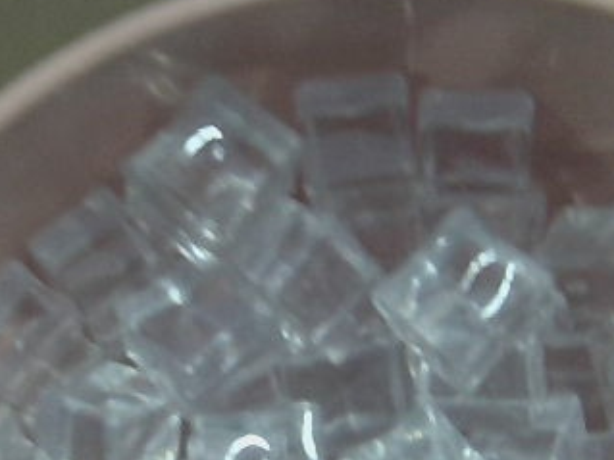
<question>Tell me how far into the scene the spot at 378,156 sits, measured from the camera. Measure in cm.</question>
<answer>16.9 cm.</answer>
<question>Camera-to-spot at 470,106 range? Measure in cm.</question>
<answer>16.8 cm.</answer>
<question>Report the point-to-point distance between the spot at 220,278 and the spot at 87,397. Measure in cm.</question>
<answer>3.5 cm.</answer>
